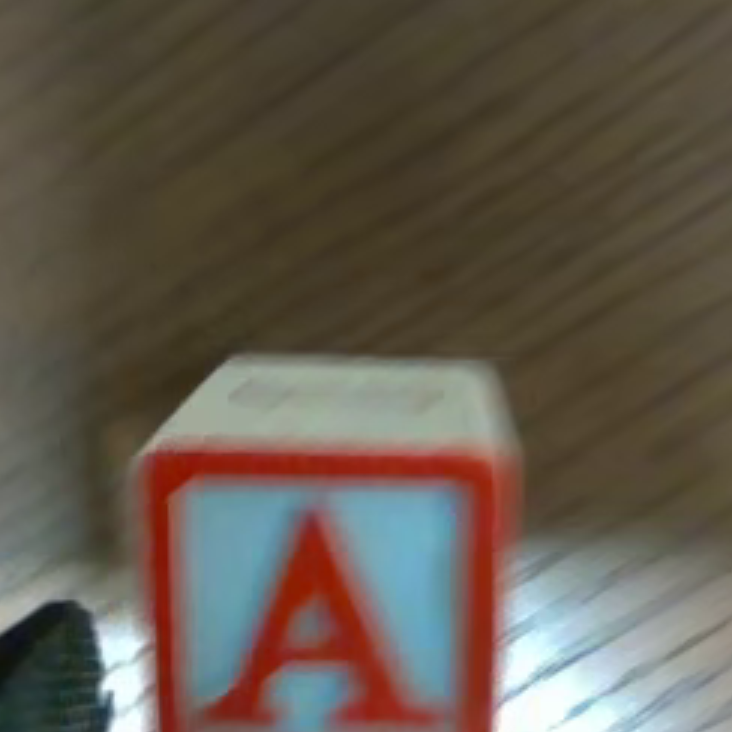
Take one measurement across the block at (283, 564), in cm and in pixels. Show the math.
Physical span: about 2.8 cm
Edge pixels: (146, 561), (503, 569)
Span in the image = sqrt((503 - 146)^2 + (569 - 561)^2) = 357 px
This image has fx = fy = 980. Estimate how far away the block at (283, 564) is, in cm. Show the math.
Distance from the camera = focal length * physical span / span in the image = 980 * 2.8 / 357 = 7.7 cm
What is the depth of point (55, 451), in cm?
10.7
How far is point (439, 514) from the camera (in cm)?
7.7
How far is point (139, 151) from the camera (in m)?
0.10
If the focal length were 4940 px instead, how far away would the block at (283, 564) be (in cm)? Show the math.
Distance from the camera = focal length * physical span / span in the image = 4940 * 2.8 / 357 = 38.7 cm
